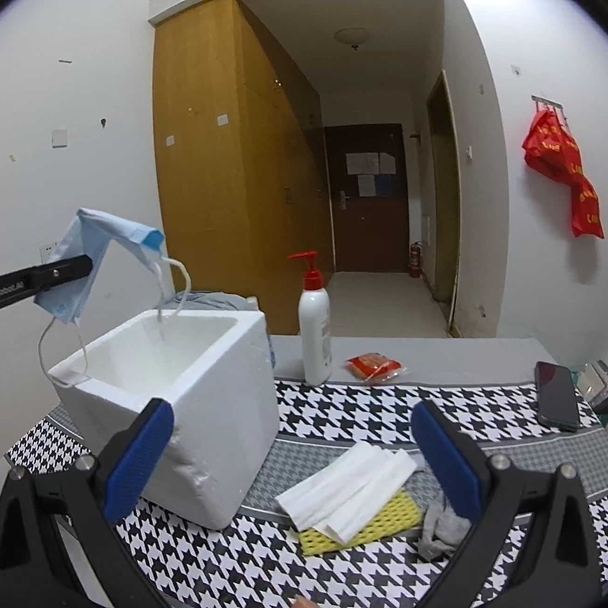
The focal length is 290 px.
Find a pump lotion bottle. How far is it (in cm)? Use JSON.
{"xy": [314, 328], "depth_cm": 39.8}
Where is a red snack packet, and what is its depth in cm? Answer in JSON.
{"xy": [373, 365], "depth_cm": 42.5}
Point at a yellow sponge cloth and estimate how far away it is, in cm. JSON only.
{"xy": [385, 524], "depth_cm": 19.8}
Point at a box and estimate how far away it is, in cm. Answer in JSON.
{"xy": [198, 388], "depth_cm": 18.9}
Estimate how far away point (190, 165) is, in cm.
136.8
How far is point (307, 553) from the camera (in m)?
0.185
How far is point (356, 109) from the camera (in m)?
2.980
